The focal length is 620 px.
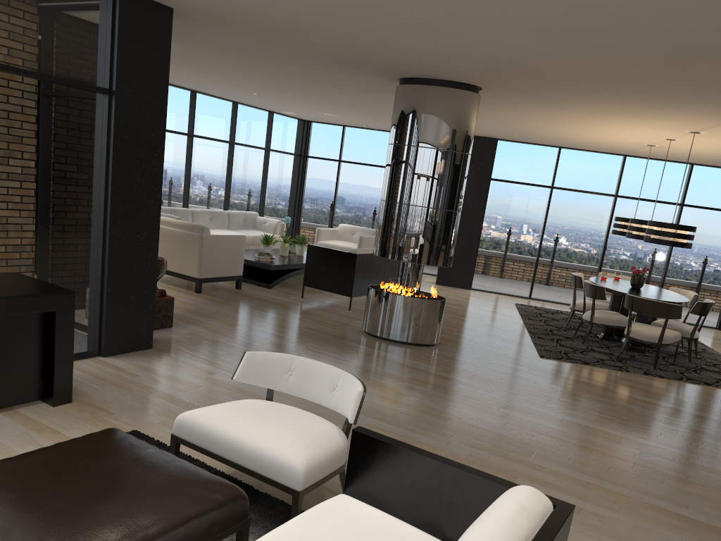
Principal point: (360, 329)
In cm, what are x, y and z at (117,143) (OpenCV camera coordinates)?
(-182, -140, 465)

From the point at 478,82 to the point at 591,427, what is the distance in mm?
3433

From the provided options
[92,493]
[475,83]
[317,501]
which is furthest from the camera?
[475,83]

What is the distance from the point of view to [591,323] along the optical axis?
799 cm

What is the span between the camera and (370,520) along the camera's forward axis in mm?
2153

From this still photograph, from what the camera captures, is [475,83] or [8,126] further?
[475,83]

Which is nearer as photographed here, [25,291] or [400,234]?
[25,291]

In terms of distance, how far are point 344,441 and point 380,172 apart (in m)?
10.4

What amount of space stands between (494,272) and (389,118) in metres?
3.40

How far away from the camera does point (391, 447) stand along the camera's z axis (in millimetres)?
2218

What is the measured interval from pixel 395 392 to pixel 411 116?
116 inches

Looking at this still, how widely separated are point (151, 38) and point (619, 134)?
6.19 m

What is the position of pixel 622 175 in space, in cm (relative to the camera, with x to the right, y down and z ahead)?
(453, -269, 1077)

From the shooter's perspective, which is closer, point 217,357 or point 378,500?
point 378,500

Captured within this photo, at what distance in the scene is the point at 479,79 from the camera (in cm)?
589

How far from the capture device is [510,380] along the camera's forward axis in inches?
236

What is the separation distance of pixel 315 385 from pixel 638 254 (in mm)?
9445

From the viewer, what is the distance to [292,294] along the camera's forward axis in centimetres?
877

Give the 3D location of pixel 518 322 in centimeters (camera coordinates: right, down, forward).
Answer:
(229, -10, 899)

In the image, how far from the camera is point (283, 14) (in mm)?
4508

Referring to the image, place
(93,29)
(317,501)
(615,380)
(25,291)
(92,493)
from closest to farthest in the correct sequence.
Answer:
(92,493) < (317,501) < (25,291) < (93,29) < (615,380)

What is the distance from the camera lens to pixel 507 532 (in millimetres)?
1629

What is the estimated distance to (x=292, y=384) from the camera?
3.37 metres
